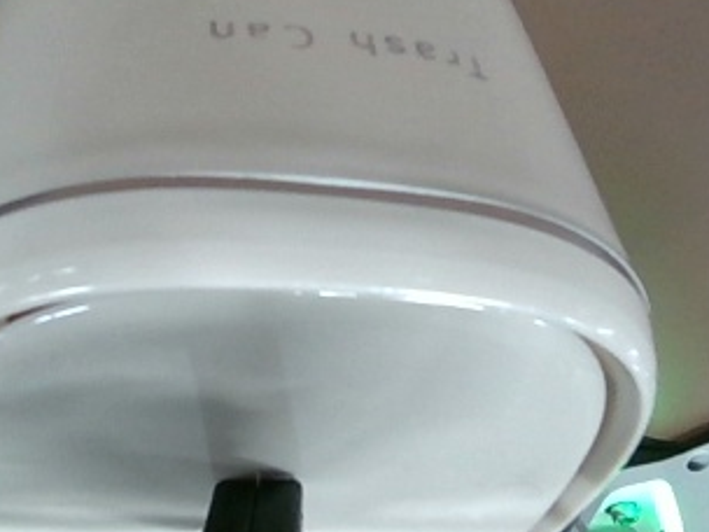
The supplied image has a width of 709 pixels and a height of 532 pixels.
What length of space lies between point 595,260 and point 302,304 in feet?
0.145

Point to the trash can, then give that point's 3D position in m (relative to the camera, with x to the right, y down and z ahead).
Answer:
(241, 101), at (-0.016, -0.023, 0.125)

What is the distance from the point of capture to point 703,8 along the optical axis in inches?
9.84

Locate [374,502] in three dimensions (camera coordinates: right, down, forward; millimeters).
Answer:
(3, 41, 160)

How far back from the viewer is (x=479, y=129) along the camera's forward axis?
0.135 m

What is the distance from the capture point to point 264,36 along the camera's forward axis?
13.6cm

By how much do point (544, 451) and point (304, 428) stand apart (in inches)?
1.68

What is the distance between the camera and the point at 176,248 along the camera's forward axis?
11.1cm

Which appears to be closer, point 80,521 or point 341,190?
point 341,190

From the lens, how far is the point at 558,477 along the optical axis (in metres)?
0.161

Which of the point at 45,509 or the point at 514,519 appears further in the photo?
the point at 514,519

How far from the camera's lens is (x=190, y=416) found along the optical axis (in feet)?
0.435

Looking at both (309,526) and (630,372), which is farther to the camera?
(309,526)

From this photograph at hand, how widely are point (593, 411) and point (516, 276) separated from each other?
0.036 metres

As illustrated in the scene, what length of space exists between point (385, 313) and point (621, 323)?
1.40 inches

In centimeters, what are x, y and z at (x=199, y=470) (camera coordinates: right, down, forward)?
(-2.5, 3.2, 14.5)

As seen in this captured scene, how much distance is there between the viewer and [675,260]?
341 millimetres

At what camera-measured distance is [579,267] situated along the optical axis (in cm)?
12.7

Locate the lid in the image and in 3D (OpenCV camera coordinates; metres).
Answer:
[264, 393], at (-0.013, 0.018, 0.130)
